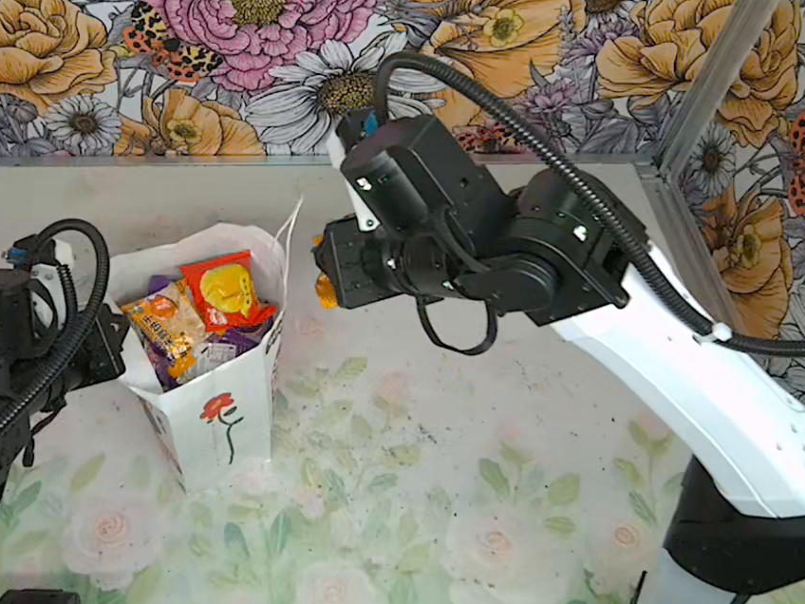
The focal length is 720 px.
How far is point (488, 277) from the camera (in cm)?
40.9
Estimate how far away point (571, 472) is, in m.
0.897
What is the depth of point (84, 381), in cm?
65.9
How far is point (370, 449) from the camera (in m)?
0.916
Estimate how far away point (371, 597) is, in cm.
80.4
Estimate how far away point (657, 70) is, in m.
1.142
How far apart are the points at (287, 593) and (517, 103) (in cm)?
81.9
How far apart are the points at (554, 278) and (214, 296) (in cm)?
45.6
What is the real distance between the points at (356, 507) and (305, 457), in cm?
8.7
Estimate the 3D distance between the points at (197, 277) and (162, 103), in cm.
48.3
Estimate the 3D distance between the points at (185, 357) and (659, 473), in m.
0.609
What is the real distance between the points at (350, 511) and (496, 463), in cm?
19.4
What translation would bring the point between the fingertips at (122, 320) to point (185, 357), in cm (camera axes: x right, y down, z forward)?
6.3, 4.1, 1.4
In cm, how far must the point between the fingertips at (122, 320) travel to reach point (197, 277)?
9.2
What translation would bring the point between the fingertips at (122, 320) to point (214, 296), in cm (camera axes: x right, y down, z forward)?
9.1, -2.2, 3.3
